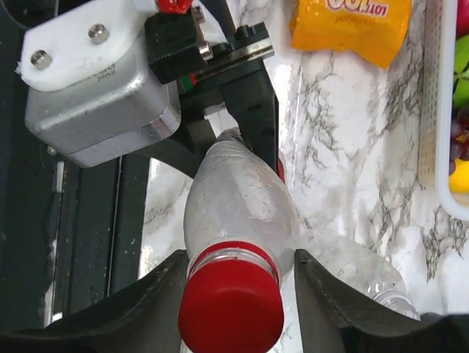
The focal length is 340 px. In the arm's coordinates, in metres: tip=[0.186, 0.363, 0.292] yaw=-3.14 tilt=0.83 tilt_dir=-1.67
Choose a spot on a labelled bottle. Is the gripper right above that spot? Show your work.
Labelled bottle: at (241, 222)
Going straight down, the gripper lands at: (242, 256)
Offset right in the picture ≈ -0.001 m
Offset up in the picture ≈ 0.015 m
Picture right, in the arm's axes = (cos(yaw), sin(yaw)) = (cos(-3.14), sin(-3.14)) = (-1.000, -0.002)
Picture up, in the arm's axes = (-sin(yaw), cos(yaw)) = (0.002, -1.000)
Move = offset right * picture right + offset up * picture up = -0.001 * (-1.000, -0.002) + 0.015 * (0.002, -1.000) = (0.001, -0.015) m
Target = tip + move = (0.186, 0.363) + (0.001, -0.015) = (0.187, 0.348) m
Distance to move = sqrt(0.001^2 + (-0.015)^2) = 0.015 m
Lined up (within 0.02 m)? 0.015 < 0.02, so yes
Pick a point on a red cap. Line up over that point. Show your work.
Red cap: at (231, 316)
Going straight down, the gripper lands at: (242, 256)
Offset right in the picture ≈ -0.007 m
Offset up in the picture ≈ -0.009 m
Picture right, in the arm's axes = (cos(yaw), sin(yaw)) = (cos(-3.14), sin(-3.14)) = (-1.000, -0.002)
Picture up, in the arm's axes = (-sin(yaw), cos(yaw)) = (0.002, -1.000)
Move = offset right * picture right + offset up * picture up = -0.007 * (-1.000, -0.002) + (-0.009) * (0.002, -1.000) = (0.007, 0.009) m
Target = tip + move = (0.186, 0.363) + (0.007, 0.009) = (0.193, 0.372) m
Distance to move = sqrt(0.007^2 + 0.009^2) = 0.011 m
Already lined up (within 0.02 m)? 0.011 < 0.02, so yes
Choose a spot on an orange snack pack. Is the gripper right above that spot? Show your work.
Orange snack pack: at (369, 28)
Going straight down, the gripper lands at: (242, 256)
Offset right in the picture ≈ 0.160 m
Offset up in the picture ≈ 0.211 m
Picture right, in the arm's axes = (cos(yaw), sin(yaw)) = (cos(-3.14), sin(-3.14)) = (-1.000, -0.002)
Picture up, in the arm's axes = (-sin(yaw), cos(yaw)) = (0.002, -1.000)
Move = offset right * picture right + offset up * picture up = 0.160 * (-1.000, -0.002) + 0.211 * (0.002, -1.000) = (-0.160, -0.211) m
Target = tip + move = (0.186, 0.363) + (-0.160, -0.211) = (0.026, 0.152) m
Distance to move = sqrt((-0.160)^2 + (-0.211)^2) = 0.265 m
Lined up (within 0.02 m)? 0.265 >= 0.02, so no
